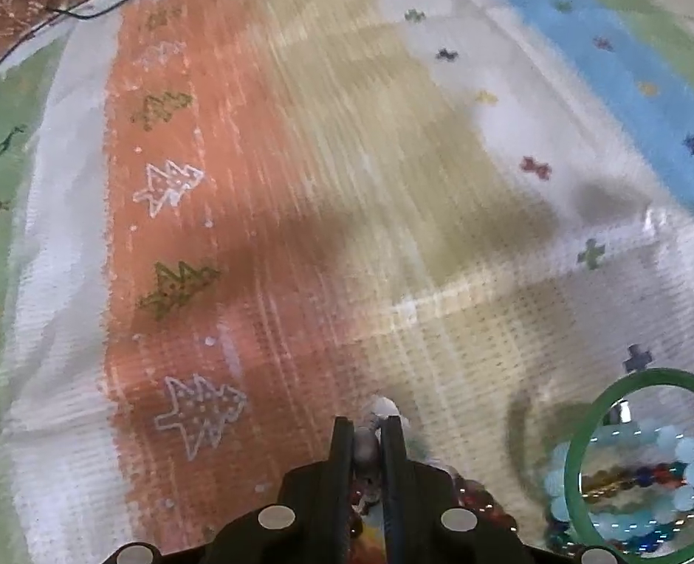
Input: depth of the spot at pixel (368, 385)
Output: The depth is 17.9 centimeters.
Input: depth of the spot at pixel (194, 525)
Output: The depth is 15.4 centimeters.
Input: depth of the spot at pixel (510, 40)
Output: The depth is 27.8 centimeters.
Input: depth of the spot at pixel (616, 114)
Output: The depth is 24.1 centimeters.
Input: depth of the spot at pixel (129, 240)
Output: The depth is 22.1 centimeters.
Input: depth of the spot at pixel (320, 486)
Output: The depth is 8.2 centimeters.
